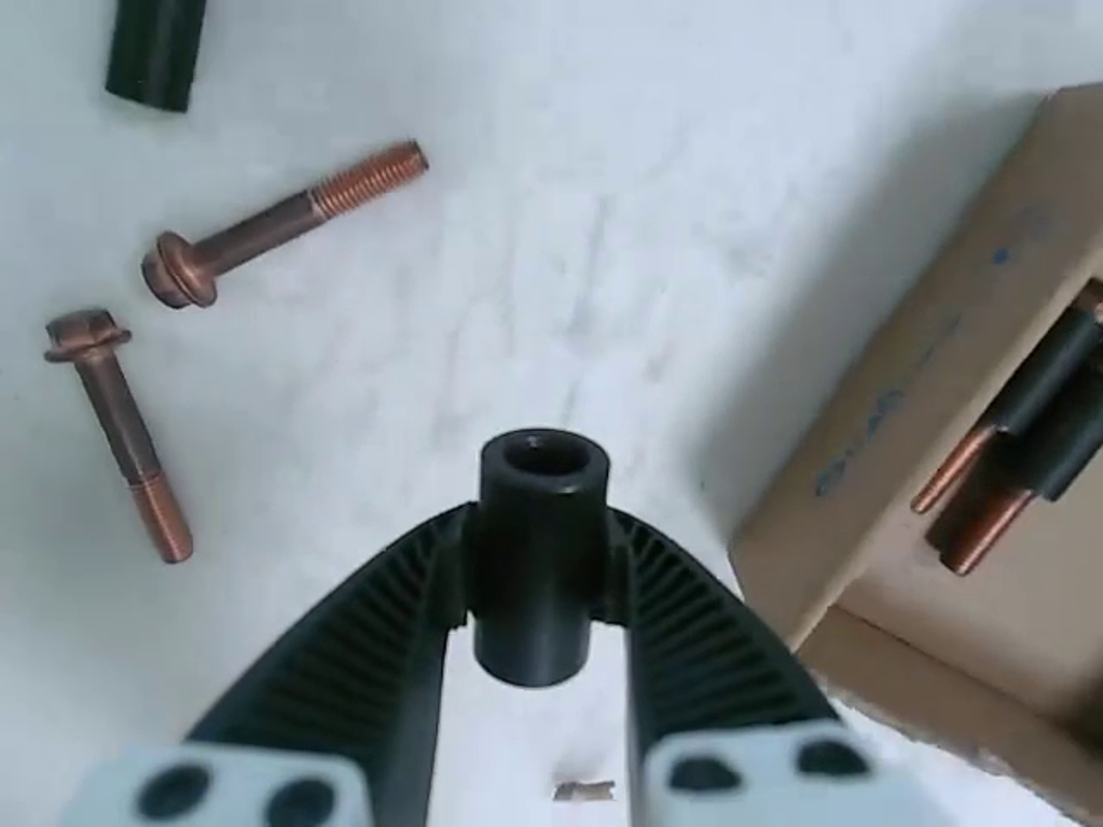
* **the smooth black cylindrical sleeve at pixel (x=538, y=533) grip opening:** 2.2 cm
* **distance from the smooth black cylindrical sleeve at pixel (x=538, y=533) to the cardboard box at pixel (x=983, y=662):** 19.1 cm
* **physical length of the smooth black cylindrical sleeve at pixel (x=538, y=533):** 4.2 cm
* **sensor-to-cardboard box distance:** 24.1 cm
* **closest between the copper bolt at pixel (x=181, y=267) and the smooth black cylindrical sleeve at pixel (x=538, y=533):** the smooth black cylindrical sleeve
